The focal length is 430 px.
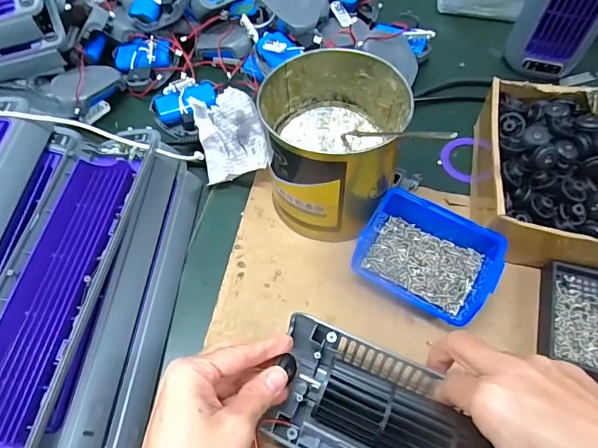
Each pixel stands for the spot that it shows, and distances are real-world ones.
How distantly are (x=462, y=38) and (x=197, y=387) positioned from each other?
1.749 ft

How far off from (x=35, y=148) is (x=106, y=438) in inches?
9.78

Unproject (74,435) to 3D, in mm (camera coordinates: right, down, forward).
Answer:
(-154, 145, 296)

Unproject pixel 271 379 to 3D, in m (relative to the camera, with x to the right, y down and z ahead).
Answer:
(-0.018, 0.105, 0.291)

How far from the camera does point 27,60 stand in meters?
0.478

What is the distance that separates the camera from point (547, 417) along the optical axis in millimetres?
213

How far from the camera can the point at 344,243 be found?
0.406 meters

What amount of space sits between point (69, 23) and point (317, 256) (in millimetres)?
407

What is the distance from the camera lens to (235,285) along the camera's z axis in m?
0.392

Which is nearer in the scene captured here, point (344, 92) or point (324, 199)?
point (324, 199)

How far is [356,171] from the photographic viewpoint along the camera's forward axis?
36.1 cm

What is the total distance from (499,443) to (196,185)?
0.342 meters

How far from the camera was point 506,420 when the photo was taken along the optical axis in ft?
0.716

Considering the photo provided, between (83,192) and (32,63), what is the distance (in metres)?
0.219

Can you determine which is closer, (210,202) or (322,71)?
(322,71)

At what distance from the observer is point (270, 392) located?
0.287 metres

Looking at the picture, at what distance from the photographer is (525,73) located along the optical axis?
1.677 ft

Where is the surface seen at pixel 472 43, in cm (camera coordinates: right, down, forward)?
(22.5, -23.4, 55.8)

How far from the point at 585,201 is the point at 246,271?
0.300m

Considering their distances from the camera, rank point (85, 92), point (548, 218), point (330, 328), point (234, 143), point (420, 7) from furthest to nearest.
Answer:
point (420, 7) > point (85, 92) > point (234, 143) > point (548, 218) > point (330, 328)

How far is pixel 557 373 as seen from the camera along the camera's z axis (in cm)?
23.4

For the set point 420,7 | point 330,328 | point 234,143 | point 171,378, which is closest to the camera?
point 171,378
